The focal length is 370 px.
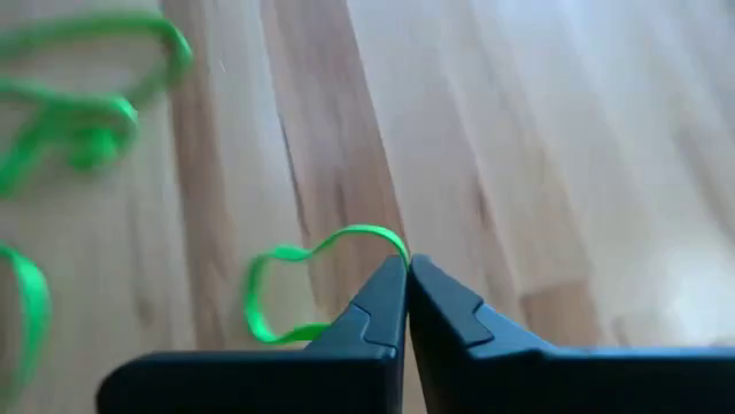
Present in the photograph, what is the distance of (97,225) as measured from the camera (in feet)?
0.446

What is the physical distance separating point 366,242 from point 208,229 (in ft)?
0.206

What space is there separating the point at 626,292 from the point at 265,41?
0.208 metres

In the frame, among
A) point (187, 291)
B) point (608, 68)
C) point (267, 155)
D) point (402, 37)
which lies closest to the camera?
point (187, 291)

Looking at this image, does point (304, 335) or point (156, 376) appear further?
point (304, 335)

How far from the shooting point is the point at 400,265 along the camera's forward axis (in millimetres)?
97

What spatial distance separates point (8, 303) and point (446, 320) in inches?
5.80

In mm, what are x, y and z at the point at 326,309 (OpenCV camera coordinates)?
(-19, 39, 145)

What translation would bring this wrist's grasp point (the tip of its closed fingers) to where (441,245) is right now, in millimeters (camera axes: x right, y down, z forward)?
(18, -2, 54)

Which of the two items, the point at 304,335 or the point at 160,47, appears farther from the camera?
the point at 160,47

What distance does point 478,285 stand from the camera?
0.162m

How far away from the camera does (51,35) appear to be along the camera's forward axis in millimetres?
152

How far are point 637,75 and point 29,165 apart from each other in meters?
0.303

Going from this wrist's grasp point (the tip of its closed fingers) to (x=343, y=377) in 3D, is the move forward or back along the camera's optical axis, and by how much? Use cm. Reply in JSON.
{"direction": "back", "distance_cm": 7.5}

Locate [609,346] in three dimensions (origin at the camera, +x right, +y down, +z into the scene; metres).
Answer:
(0.106, 0.062, 0.167)

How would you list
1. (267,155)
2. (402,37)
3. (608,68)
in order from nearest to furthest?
(267,155) < (402,37) < (608,68)

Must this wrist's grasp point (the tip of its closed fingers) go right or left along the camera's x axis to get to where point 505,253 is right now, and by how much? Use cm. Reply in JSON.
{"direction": "right", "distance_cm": 4.9}

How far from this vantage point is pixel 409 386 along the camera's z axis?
144 millimetres

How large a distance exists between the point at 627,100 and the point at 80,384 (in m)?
0.285

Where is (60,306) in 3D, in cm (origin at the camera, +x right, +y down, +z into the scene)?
(-10.8, 3.4, 12.7)

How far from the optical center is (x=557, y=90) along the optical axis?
203mm

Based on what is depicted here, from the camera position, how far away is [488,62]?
0.198 meters

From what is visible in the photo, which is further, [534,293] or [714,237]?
[714,237]

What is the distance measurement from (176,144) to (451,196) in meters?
0.119

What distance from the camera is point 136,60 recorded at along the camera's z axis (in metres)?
0.156

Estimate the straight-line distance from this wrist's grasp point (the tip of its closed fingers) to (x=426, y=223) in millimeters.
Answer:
58

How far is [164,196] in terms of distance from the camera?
14.4 cm
